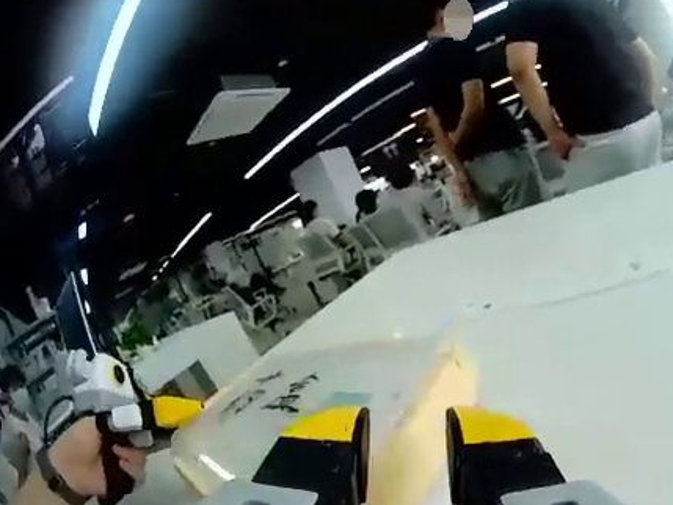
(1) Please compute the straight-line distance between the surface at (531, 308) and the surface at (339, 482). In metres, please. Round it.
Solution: 0.36 m
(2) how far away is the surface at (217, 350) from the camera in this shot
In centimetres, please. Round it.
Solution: 190 cm
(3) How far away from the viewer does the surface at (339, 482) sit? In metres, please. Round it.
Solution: 0.07 m
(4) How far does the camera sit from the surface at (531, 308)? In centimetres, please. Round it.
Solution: 34 cm
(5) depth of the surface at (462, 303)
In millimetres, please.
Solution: 464 mm
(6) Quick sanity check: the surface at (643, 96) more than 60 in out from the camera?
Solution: Nope
